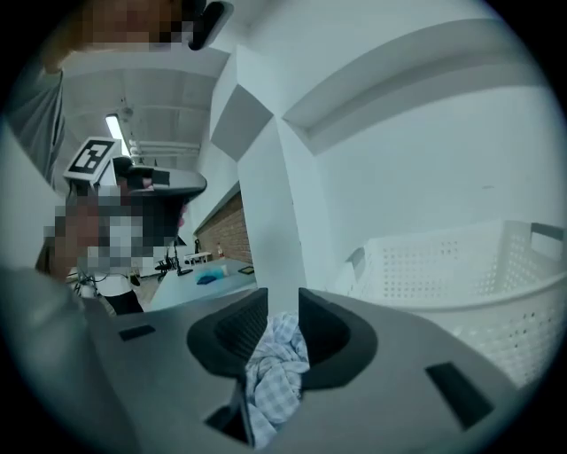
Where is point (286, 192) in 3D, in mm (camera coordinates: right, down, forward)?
(12, -117, 451)

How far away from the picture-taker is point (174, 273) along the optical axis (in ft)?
3.75

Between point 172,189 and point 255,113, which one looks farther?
point 255,113

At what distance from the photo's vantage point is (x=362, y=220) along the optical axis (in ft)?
1.46

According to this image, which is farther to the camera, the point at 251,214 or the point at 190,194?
the point at 251,214

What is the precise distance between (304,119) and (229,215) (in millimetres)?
1284

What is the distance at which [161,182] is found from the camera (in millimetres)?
127

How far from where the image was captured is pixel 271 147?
479 millimetres

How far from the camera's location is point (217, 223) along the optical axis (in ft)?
6.28

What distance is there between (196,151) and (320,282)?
2912 mm

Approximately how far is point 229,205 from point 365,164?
1.36 metres

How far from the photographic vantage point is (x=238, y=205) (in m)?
1.25

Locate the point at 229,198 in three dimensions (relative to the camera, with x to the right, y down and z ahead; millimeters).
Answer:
(-529, -288, 1269)

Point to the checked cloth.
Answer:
[275, 371]

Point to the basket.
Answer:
[469, 266]

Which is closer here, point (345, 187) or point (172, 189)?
point (172, 189)

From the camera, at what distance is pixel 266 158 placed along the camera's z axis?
51.4 centimetres

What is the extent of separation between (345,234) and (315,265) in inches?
6.89

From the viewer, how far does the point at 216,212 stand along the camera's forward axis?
180.9 centimetres
